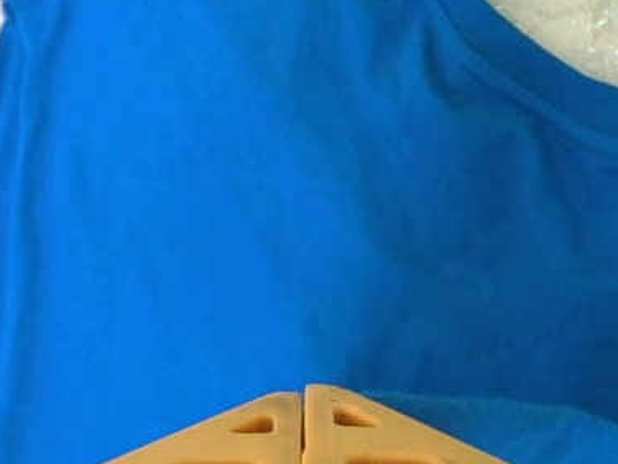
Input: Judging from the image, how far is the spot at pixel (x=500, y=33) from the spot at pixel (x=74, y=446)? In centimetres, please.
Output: 31.8
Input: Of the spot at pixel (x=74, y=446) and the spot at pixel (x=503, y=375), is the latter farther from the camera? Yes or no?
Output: No
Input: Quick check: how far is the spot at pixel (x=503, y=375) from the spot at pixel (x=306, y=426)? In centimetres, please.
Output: 18.1
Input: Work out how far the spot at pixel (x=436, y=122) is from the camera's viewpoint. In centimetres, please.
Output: 25.4
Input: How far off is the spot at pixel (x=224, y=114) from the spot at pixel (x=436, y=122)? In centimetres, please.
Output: 11.2
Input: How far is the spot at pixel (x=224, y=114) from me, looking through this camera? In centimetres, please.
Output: 31.6
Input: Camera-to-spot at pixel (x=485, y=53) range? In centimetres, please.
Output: 24.1
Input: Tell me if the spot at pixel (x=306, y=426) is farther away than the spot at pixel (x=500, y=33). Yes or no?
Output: No
